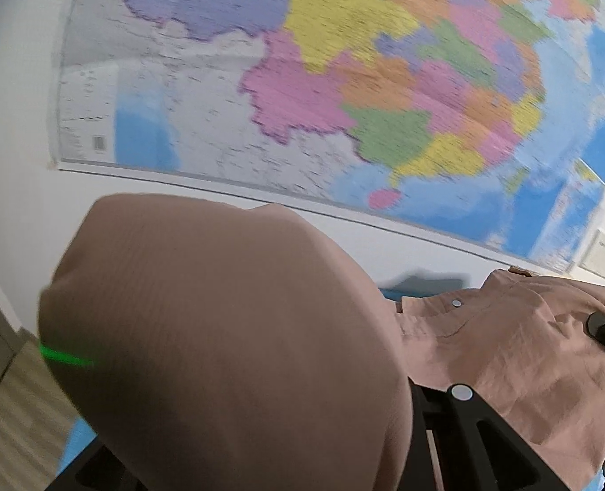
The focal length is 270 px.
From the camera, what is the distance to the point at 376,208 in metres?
0.322

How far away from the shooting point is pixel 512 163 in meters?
0.258

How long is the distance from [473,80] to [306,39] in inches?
7.44

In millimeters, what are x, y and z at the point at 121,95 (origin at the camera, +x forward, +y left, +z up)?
(260, 234, 194)

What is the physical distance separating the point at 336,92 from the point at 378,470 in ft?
0.980

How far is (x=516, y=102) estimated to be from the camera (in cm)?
21.6

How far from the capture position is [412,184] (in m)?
0.301

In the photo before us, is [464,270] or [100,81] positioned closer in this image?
[100,81]

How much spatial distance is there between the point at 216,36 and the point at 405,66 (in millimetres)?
205

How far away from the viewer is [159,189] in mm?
332

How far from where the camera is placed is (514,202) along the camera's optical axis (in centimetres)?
28.6

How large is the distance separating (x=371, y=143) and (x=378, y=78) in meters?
0.074

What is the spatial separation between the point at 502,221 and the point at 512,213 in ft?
0.065

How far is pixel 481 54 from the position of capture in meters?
0.203

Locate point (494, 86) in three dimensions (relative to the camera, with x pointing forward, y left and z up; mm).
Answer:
(216, -217, 181)

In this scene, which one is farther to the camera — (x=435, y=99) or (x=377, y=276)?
(x=377, y=276)

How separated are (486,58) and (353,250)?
0.984 ft

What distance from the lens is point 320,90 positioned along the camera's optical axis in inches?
10.05

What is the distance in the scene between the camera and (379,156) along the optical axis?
28.8 centimetres

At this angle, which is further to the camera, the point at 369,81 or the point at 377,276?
the point at 377,276

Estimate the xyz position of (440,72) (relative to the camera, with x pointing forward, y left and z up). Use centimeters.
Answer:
(22.9, -14.9, 18.9)
